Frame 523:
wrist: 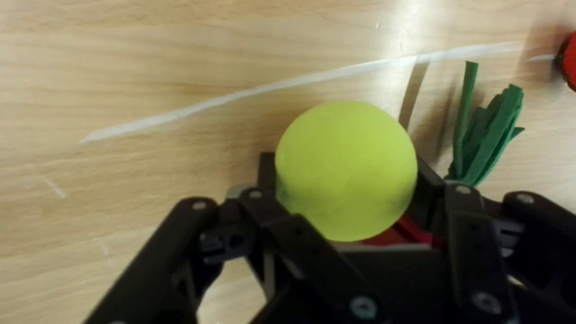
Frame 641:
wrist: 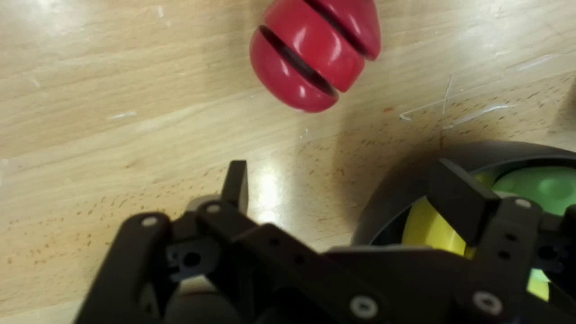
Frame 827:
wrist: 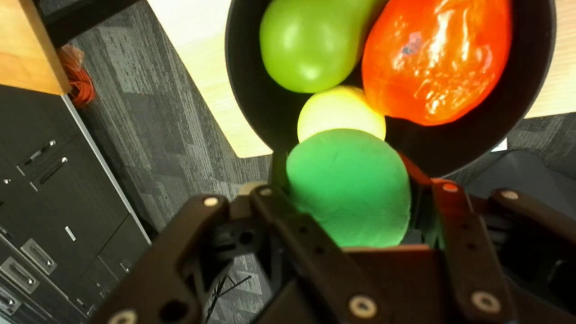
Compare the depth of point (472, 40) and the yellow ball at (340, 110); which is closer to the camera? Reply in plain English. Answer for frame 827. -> Between the yellow ball at (340, 110) and point (472, 40), the nearer to the camera turns out to be point (472, 40).
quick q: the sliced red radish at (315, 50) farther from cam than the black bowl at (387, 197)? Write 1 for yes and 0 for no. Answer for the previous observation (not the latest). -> 0
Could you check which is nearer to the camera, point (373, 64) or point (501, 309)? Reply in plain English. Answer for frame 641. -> Measured from the camera, the closer of point (373, 64) and point (501, 309) is point (501, 309).
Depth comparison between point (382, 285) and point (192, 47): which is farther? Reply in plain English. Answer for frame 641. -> Measured from the camera, the farther of point (382, 285) and point (192, 47) is point (192, 47).
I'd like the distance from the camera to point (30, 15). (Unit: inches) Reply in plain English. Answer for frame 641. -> The depth at point (30, 15) is 6.6 inches.
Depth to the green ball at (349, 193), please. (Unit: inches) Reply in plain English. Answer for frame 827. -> The green ball at (349, 193) appears at a camera distance of 5.1 inches.
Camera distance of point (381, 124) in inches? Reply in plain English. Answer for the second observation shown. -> Point (381, 124) lies at roughly 8.0 inches from the camera.
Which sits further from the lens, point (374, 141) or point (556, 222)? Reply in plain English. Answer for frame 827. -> Measured from the camera, the farther of point (556, 222) and point (374, 141) is point (374, 141).
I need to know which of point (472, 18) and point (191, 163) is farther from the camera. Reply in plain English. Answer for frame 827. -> From the camera's viewpoint, the farther of point (472, 18) and point (191, 163) is point (191, 163).
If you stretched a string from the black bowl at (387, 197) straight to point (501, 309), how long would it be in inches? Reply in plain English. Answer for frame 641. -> Measured point to point, the black bowl at (387, 197) and point (501, 309) are 5.2 inches apart.
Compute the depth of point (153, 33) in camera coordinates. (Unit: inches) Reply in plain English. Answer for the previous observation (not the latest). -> As far as I can tell, point (153, 33) is 6.9 inches from the camera.
